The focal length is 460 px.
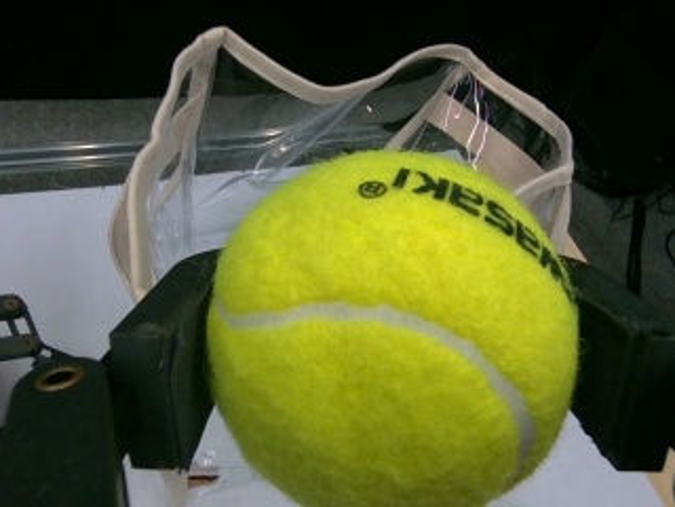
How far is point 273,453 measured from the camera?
0.226 ft

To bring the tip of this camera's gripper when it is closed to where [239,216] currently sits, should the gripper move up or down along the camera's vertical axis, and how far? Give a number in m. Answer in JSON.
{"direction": "up", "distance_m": 0.040}

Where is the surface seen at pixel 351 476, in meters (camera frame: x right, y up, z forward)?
(0.002, -0.031, 0.065)

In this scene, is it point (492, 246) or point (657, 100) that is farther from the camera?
point (657, 100)

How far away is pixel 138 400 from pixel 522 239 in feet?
0.20

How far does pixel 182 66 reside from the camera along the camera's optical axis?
221 millimetres

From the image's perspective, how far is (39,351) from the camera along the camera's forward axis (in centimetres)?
24.1

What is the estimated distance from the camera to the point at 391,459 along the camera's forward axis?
2.47 inches

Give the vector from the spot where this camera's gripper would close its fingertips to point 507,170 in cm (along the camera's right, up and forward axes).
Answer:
(12.3, 7.2, 24.4)

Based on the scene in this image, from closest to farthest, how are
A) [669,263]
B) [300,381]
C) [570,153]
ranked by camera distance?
[300,381] < [570,153] < [669,263]

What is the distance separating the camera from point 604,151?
57.55 inches

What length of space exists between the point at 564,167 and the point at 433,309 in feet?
0.72

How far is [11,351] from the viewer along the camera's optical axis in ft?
0.77

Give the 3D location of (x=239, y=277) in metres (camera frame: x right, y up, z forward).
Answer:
(-0.015, -0.004, 0.071)

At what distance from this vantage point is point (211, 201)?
402mm

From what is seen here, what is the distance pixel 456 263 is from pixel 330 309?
18 mm

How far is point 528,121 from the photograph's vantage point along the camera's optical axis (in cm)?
34.2

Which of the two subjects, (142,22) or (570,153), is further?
(142,22)

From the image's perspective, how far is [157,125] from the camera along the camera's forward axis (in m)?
0.19

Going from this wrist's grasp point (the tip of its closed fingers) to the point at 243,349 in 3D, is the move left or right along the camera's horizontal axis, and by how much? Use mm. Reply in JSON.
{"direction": "left", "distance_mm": 24}

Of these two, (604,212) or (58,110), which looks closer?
(58,110)

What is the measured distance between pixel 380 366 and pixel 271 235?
26 millimetres

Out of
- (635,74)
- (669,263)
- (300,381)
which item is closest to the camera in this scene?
(300,381)

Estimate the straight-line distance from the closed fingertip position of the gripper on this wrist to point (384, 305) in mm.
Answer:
51

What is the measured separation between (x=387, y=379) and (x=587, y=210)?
1.62 m

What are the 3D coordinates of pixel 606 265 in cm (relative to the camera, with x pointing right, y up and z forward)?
(80.2, -3.5, 135.4)

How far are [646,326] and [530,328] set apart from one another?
22mm
